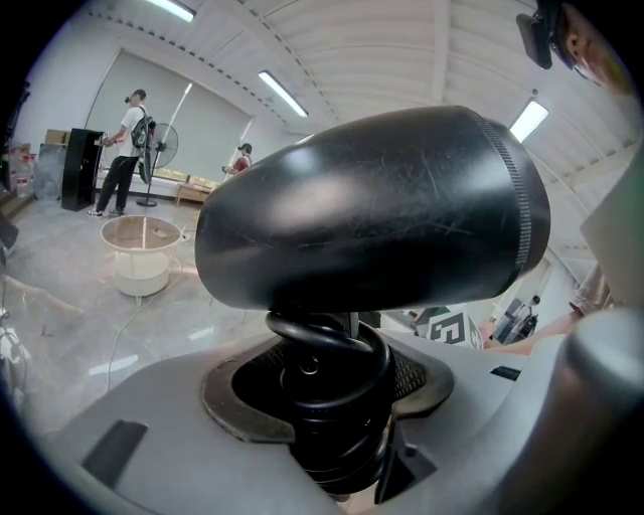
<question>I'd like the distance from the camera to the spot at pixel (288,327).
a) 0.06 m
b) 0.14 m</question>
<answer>a</answer>
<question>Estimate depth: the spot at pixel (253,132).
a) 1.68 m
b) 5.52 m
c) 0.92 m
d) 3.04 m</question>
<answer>d</answer>
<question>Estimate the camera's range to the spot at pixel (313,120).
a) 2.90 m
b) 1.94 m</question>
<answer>a</answer>
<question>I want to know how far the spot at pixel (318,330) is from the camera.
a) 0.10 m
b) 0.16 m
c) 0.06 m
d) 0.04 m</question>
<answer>c</answer>
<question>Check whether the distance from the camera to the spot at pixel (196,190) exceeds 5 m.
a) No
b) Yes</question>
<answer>a</answer>
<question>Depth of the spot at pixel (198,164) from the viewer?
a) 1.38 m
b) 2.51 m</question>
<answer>b</answer>
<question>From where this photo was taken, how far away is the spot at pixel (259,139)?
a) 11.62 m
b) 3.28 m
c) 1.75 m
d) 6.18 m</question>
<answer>b</answer>
